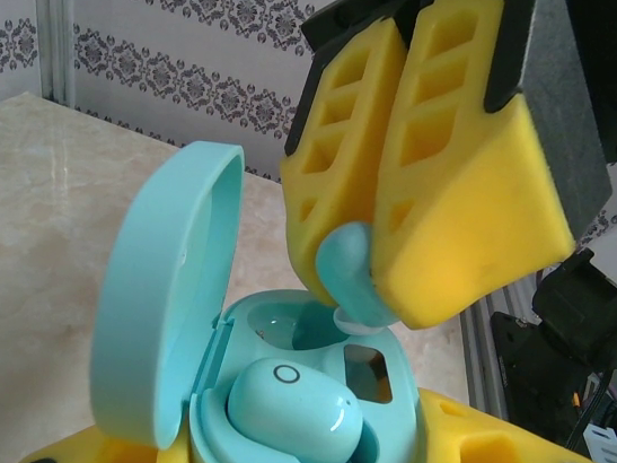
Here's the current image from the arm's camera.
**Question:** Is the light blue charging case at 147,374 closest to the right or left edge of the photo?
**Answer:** left

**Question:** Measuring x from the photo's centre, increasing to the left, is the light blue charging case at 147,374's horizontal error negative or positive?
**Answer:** positive

